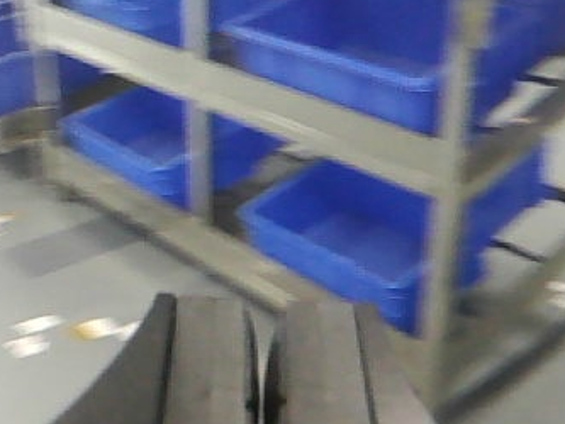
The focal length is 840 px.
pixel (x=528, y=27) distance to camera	1.54 m.
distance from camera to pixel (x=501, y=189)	1.78 m.
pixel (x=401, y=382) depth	0.10 m.
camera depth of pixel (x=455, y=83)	1.30 m.
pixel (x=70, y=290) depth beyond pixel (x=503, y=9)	0.46 m.
